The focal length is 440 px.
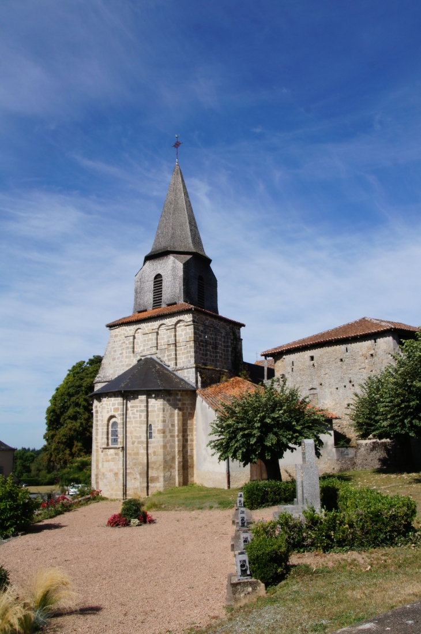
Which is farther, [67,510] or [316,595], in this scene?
[67,510]

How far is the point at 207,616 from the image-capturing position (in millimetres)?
6645

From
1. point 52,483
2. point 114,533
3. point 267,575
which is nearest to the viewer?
point 267,575

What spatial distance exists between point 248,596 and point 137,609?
182cm

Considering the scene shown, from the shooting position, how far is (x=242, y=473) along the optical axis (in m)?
19.9

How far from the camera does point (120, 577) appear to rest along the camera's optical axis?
8898 millimetres

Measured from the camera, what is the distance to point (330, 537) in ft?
28.6

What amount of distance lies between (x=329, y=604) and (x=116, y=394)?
16.9m

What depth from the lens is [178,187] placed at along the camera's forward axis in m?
29.3

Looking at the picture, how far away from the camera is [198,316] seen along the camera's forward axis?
2448 cm

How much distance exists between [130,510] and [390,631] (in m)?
11.4

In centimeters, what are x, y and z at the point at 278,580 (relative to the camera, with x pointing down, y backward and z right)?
(446, -748, 115)

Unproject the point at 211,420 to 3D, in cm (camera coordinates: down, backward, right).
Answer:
(496, -2128, 7)

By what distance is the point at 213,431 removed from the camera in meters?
16.7

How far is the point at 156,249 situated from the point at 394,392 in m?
16.4

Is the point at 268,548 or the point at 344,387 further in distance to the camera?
the point at 344,387

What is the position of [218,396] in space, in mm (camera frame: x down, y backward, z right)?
(3957, -21875, 386)

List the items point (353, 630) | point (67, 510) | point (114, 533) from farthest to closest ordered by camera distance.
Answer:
point (67, 510), point (114, 533), point (353, 630)

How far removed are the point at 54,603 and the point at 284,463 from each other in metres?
16.1

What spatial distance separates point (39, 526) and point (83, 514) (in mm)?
2705

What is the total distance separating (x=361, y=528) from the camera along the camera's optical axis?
8.59 m

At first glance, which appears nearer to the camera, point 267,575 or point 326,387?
point 267,575

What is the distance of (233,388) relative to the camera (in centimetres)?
2323
